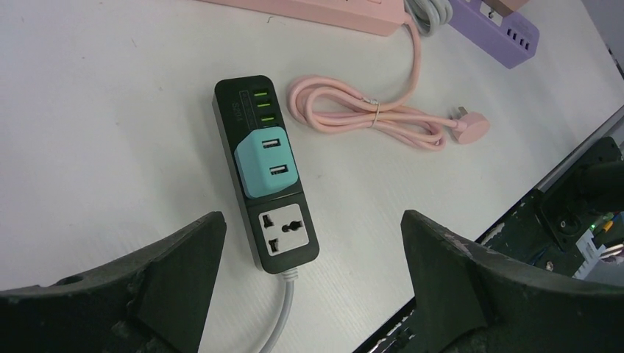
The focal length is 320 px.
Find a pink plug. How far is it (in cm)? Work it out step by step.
Location: (471, 130)
Endpoints: (464, 143), (476, 112)
Size in pixels = sqrt((476 - 464)^2 + (143 - 112)^2) = 33 px
Real size ≈ 3.5 cm
Depth = focal length * real size / size in pixels = 320 * 3.5 / 33 = 33.9 cm
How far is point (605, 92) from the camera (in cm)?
48.5
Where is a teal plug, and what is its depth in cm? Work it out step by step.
Location: (263, 154)
Endpoints: (256, 129), (274, 193)
Size in pixels = sqrt((274 - 256)^2 + (193 - 129)^2) = 66 px
Real size ≈ 4.3 cm
Depth = focal length * real size / size in pixels = 320 * 4.3 / 66 = 20.8 cm
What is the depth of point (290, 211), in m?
0.251
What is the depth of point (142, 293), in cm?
7.8
